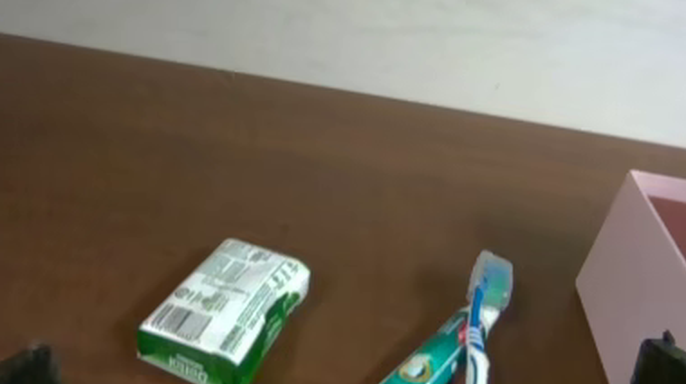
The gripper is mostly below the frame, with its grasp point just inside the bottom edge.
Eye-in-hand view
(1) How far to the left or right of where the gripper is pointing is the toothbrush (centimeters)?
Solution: 7.8 cm right.
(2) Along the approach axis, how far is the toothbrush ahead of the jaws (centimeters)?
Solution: Still 19.8 cm.
